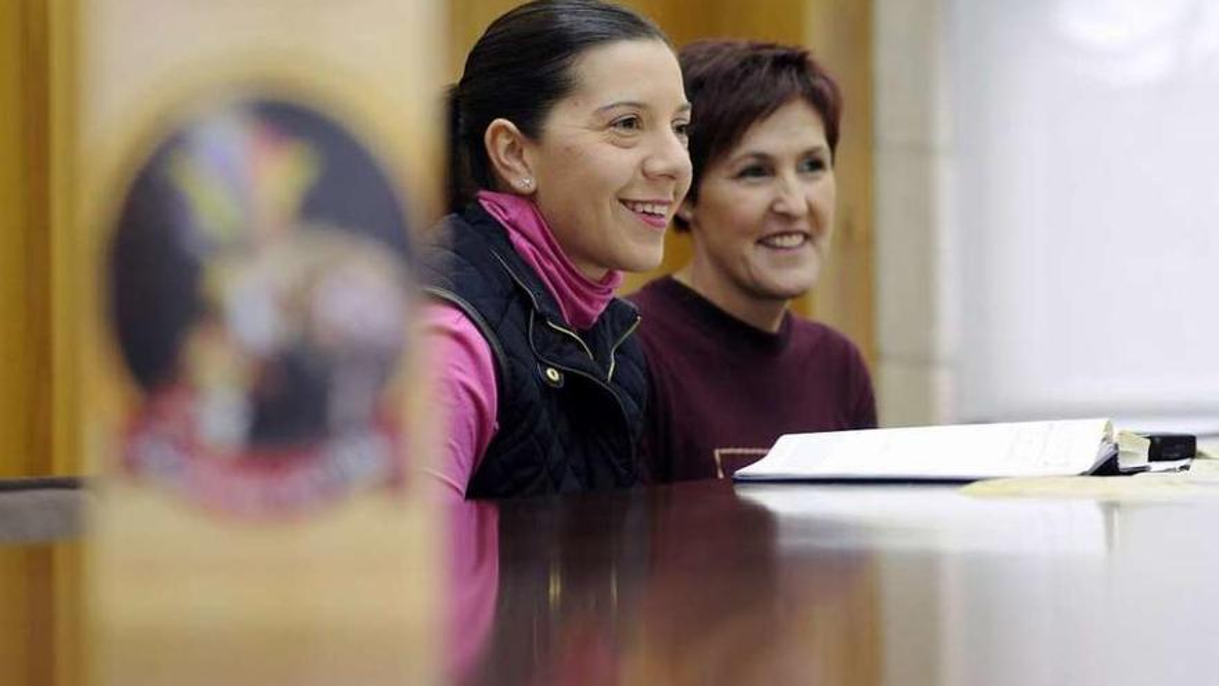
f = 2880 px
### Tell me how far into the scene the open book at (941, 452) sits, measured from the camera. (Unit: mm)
Approx. 2363 millimeters.

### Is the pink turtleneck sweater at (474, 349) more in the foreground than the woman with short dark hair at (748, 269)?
Yep.

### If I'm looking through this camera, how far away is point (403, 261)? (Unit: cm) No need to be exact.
Approx. 109 centimeters.

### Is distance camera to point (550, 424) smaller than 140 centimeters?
Nope.

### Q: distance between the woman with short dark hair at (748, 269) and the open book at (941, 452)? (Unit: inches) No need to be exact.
Approx. 40 inches.

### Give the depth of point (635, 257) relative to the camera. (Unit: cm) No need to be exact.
Approx. 283 centimeters.

